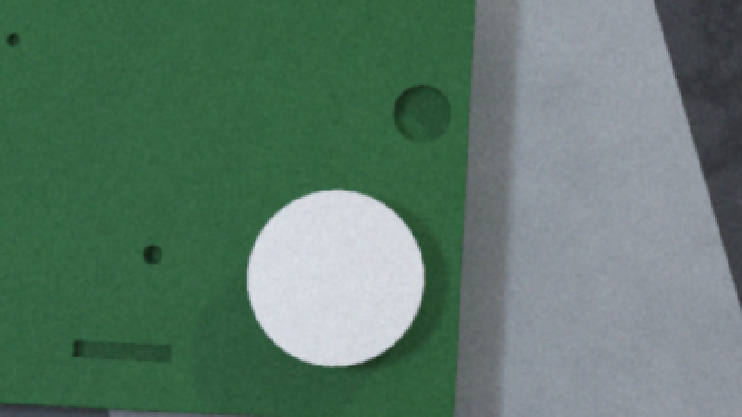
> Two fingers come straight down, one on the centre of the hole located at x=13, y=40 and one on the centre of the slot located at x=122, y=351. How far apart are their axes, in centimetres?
10.7
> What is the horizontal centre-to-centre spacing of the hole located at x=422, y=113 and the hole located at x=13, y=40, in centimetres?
13.5
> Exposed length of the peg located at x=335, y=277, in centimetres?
1.5
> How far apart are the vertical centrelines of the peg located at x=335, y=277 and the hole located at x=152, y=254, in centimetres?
6.0
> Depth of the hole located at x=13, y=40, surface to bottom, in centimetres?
0.4
